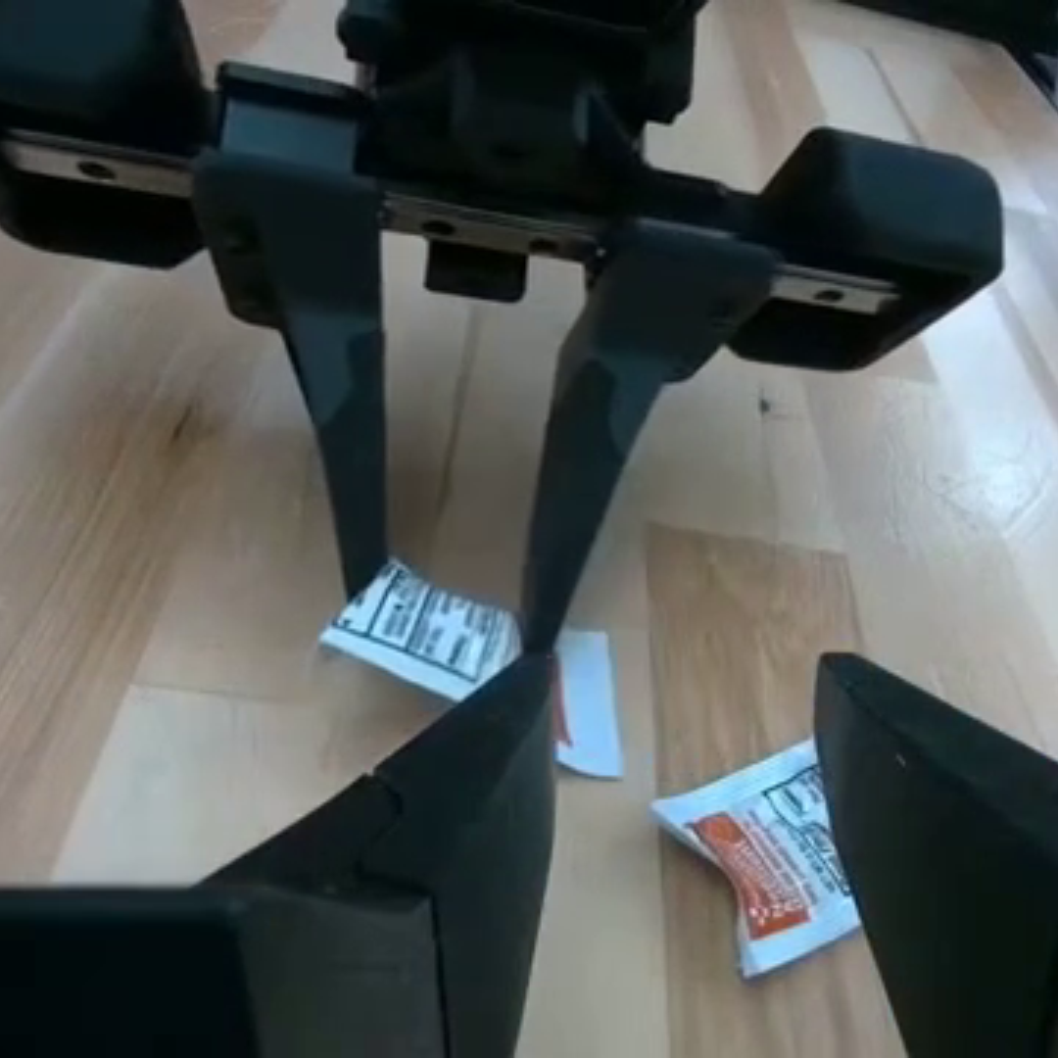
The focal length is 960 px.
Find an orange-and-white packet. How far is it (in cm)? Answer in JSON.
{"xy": [747, 821], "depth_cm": 15.9}
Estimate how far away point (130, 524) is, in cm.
17.5
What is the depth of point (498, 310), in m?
0.249
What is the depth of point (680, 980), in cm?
14.0
